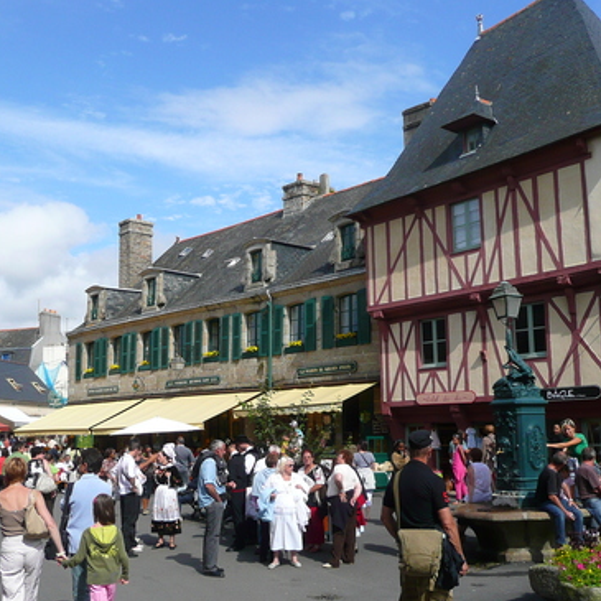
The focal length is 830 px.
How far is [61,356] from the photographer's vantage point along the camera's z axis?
47113mm

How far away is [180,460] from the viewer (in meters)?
14.2

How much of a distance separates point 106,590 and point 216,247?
2439cm

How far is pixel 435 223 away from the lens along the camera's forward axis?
18045 mm

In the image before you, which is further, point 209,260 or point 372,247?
point 209,260

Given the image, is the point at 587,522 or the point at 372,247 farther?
the point at 372,247

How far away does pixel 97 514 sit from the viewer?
19.2ft

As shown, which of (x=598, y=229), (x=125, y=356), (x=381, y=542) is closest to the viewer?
(x=381, y=542)

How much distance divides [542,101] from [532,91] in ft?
2.19

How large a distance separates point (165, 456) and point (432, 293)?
703cm

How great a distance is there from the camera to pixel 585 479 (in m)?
9.11

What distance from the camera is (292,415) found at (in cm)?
2056

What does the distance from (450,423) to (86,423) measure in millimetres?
12443

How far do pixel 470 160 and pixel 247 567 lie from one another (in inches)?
426

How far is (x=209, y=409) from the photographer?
22664 mm

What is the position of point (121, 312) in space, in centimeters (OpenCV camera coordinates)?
(-651, 42, 3008)

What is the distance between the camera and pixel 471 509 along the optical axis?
30.6 ft

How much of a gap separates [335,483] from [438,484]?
4.69 m

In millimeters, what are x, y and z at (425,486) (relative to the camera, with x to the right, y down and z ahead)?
(783, 1166, 5200)

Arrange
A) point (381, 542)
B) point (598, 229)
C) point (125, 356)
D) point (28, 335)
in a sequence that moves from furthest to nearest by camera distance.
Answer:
point (28, 335) > point (125, 356) > point (598, 229) > point (381, 542)

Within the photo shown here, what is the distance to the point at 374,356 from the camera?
19.8 m

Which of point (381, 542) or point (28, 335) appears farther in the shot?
point (28, 335)

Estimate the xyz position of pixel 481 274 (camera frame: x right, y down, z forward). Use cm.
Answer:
(366, -53, 1689)
